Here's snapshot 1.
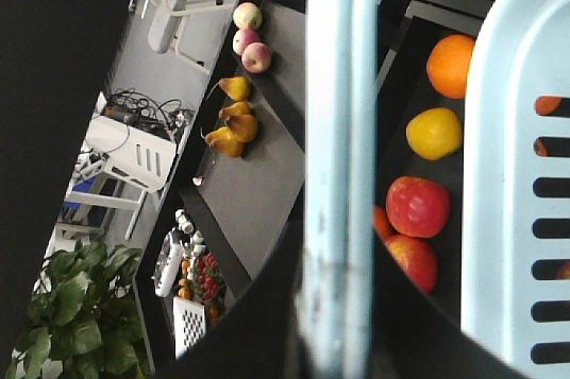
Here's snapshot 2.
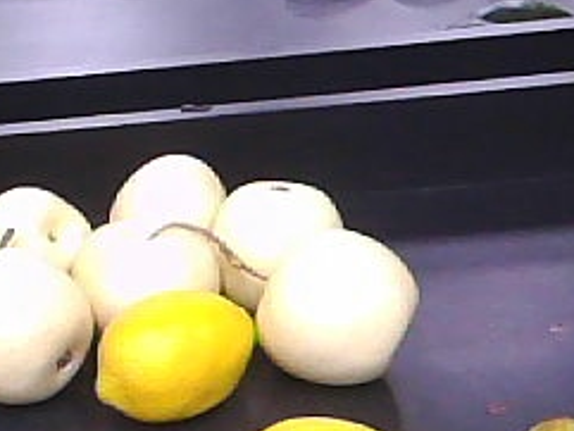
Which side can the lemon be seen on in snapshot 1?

Right.

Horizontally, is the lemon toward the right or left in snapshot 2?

Left.

